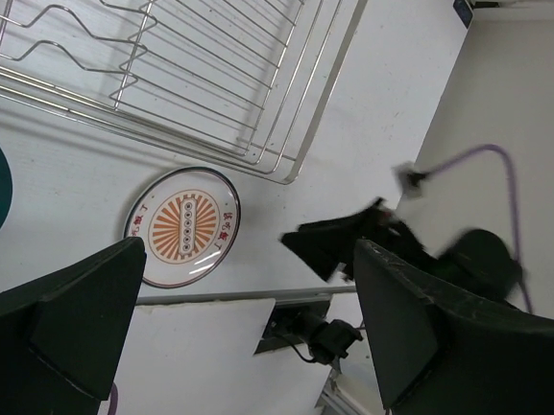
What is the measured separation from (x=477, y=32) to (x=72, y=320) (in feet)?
3.629

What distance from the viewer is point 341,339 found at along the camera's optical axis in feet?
2.341

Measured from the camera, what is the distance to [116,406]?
0.554 meters

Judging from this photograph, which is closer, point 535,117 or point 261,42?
point 261,42

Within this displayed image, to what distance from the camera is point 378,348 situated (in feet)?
0.395

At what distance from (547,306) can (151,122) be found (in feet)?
2.734

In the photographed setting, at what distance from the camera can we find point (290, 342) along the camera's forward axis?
81.3 centimetres

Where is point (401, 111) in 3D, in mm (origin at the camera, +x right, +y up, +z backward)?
(267, 206, -816)

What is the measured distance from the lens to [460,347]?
7.1 cm

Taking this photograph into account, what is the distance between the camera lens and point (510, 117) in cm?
87.1

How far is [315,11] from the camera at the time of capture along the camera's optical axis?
55.5cm

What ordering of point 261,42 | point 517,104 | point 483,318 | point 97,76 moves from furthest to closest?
point 517,104, point 261,42, point 97,76, point 483,318

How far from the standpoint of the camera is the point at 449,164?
3.100 feet

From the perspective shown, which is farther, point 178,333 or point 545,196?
point 545,196

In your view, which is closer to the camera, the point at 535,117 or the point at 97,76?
the point at 97,76

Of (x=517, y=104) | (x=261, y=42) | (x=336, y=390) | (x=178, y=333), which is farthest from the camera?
(x=336, y=390)

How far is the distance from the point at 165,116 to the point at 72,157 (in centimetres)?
11.7

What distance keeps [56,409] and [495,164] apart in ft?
3.206

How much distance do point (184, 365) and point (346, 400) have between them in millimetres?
587

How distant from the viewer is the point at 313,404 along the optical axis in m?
1.035

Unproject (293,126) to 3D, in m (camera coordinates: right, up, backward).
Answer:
(0.026, 0.131, -0.605)

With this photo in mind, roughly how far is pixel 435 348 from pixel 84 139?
41.1 centimetres

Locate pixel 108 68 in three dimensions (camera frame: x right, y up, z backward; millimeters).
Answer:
(-178, 148, -389)
